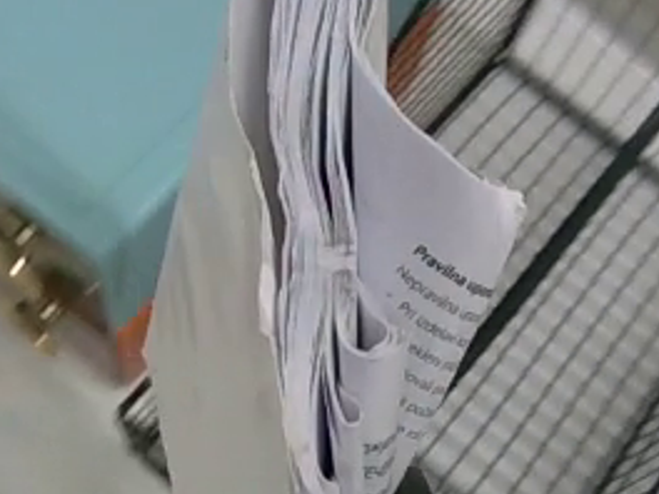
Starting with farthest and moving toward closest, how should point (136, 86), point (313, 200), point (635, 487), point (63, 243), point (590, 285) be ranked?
1. point (590, 285)
2. point (635, 487)
3. point (136, 86)
4. point (63, 243)
5. point (313, 200)

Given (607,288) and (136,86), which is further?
(607,288)

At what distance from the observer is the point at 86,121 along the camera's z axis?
34.9 cm

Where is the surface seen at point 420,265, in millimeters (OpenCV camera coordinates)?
(9, 2, 93)

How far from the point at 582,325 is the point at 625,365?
3.0cm

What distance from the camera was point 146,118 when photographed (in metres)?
0.353

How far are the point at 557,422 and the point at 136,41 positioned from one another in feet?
0.871

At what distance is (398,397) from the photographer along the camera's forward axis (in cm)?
9.3

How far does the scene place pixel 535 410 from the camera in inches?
18.82

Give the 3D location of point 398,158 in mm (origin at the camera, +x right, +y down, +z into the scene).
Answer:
(6, -8, 91)

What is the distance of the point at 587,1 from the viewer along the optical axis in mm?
581

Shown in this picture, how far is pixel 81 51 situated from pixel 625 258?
301 mm

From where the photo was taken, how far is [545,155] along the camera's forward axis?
540 millimetres

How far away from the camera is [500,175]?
0.531 meters

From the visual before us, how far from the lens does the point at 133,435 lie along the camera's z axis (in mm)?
449

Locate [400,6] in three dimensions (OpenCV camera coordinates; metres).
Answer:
(0.030, -0.099, 0.422)

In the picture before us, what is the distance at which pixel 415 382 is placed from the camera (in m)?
0.096

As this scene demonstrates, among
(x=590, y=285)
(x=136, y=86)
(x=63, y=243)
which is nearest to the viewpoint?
(x=63, y=243)

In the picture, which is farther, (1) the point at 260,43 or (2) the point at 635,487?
(2) the point at 635,487

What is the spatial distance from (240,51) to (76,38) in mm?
282

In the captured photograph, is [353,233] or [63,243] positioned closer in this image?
[353,233]

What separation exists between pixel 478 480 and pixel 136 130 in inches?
8.99

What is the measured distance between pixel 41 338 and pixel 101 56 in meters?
0.125
